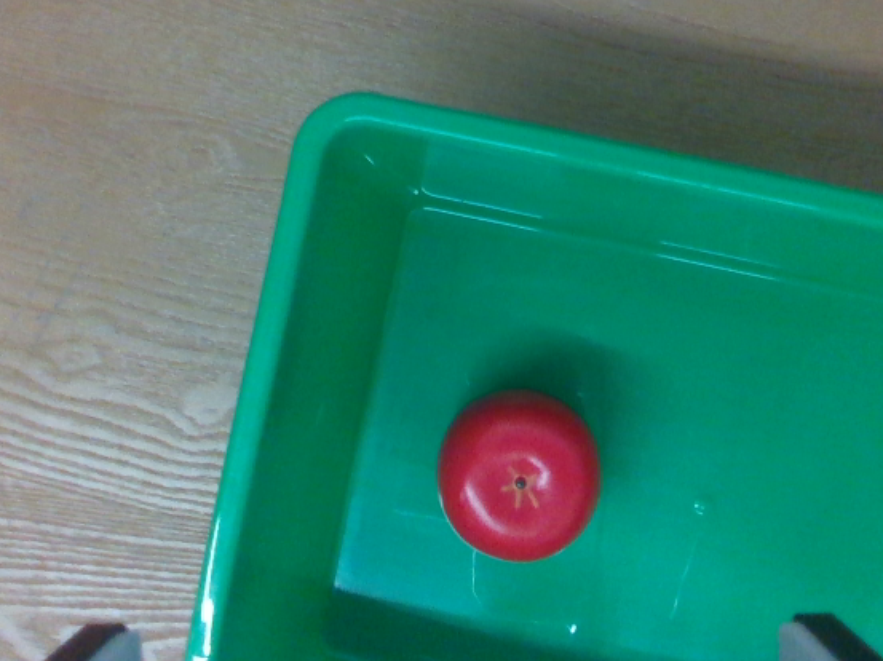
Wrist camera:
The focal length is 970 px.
**Measure the width of the red round fruit @ (518, 460) from the image. Give it in cm.**
7.1

